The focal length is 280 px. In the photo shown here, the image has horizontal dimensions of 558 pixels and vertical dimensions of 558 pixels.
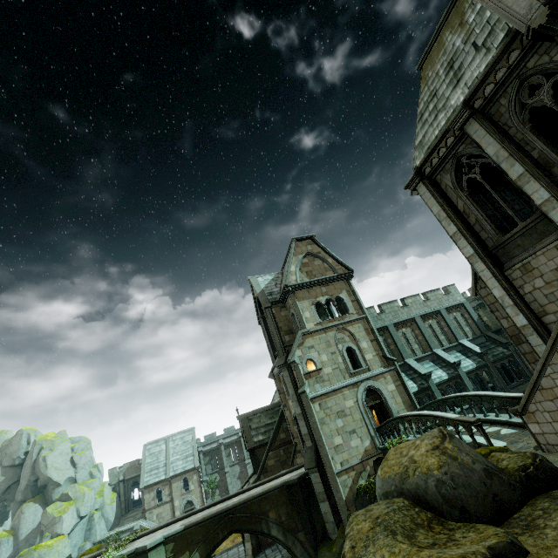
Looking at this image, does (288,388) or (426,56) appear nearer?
(426,56)

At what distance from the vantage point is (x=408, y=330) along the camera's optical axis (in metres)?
26.6

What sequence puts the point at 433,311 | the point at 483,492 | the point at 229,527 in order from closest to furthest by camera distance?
the point at 483,492 → the point at 229,527 → the point at 433,311

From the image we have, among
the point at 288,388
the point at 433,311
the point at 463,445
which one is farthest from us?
the point at 433,311

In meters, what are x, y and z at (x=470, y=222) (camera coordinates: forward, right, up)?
(12.98, 8.91, 2.62)

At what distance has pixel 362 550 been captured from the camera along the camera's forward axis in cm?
491

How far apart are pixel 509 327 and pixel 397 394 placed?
35.5 ft

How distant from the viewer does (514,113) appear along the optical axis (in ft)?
34.6

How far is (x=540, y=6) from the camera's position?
26.9 feet

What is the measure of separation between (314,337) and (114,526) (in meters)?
45.3

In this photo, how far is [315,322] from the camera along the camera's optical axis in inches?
893

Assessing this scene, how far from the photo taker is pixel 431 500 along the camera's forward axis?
217 inches

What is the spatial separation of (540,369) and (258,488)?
788 inches

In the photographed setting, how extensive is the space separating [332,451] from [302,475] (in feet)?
9.95

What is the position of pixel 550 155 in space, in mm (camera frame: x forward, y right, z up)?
(9797, 9537, 4332)

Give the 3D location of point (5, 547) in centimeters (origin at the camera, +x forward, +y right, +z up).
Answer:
(3650, -3576, -3519)

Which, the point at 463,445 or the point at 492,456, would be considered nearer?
the point at 463,445

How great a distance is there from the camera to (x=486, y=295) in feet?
41.6

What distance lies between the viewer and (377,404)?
66.1 feet

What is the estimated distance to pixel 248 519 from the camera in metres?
17.5

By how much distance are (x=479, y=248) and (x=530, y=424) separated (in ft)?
22.6

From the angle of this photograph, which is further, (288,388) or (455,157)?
(288,388)

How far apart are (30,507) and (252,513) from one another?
4314 cm
